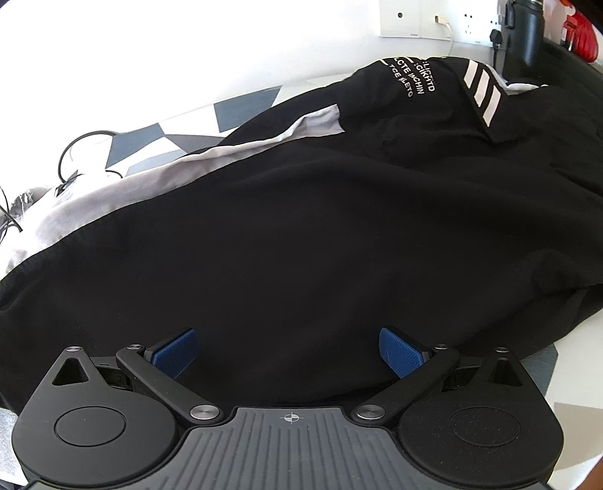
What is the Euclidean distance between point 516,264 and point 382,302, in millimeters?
120

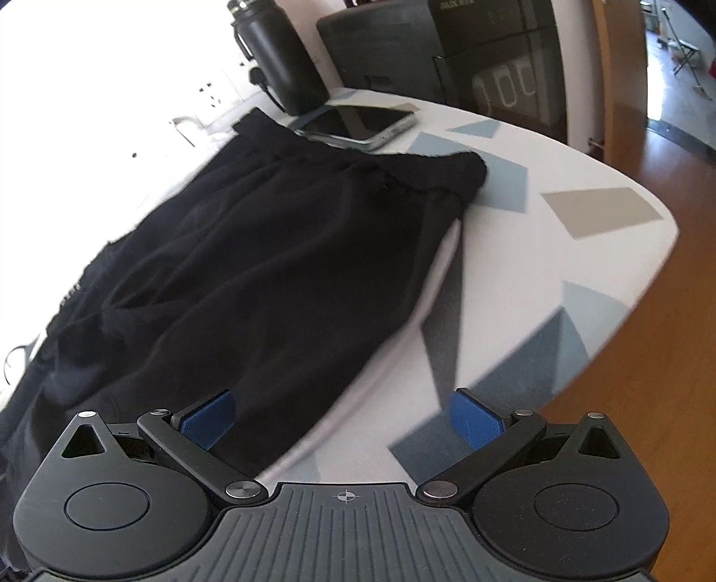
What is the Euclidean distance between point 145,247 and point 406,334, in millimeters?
325

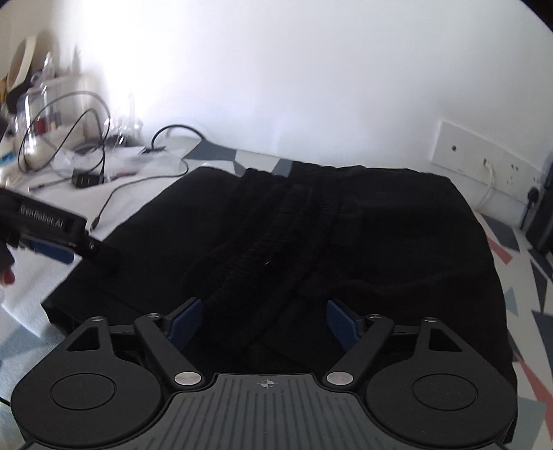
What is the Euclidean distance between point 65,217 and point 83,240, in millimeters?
23

